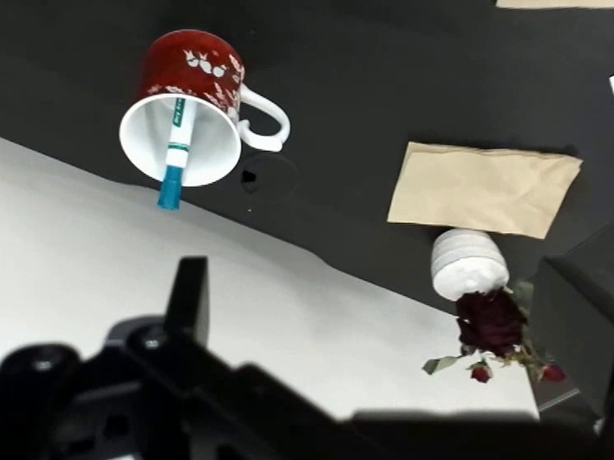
(1) What is the distance between the camera and the black table at 53,21, in centimeters?
Solution: 48.0 cm
(2) ok so pixel 607,128 and pixel 382,395, which one is further away from the camera in this shot
Solution: Pixel 382,395
(3) Between the black table at 53,21 and pixel 424,205, what's the distance, in centimeters?
Solution: 40.6 cm
(4) From where this photo was taken, how far away is pixel 424,205, in centimeters?
Solution: 65.6 cm
(5) Tell me which of pixel 170,49 and pixel 272,339 sits nearer to the lens.
Solution: Pixel 170,49
(6) How far are pixel 272,339 and pixel 607,128 from each other, in centimeters?
Solution: 42.9 cm
(7) How far is pixel 465,342 from where the picture was taken, in centimeters?
Solution: 68.8 cm
(8) Depth estimate for pixel 480,312, please. Report lengths in centimeters.
Solution: 66.7 cm
